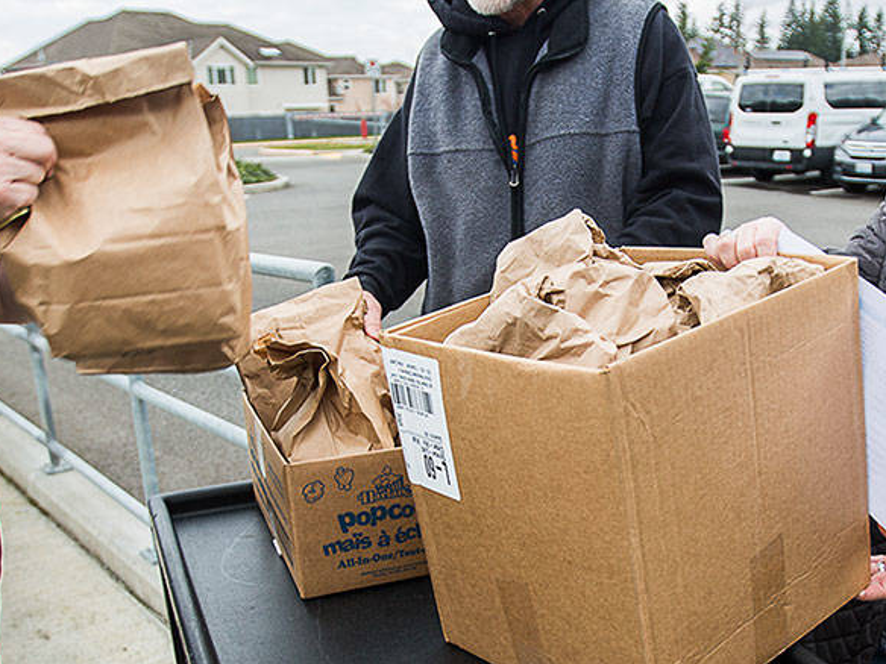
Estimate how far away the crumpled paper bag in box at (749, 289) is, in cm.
112.5
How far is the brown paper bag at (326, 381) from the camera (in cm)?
138.0
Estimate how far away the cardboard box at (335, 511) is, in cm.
141.5
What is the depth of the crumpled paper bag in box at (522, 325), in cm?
104.3
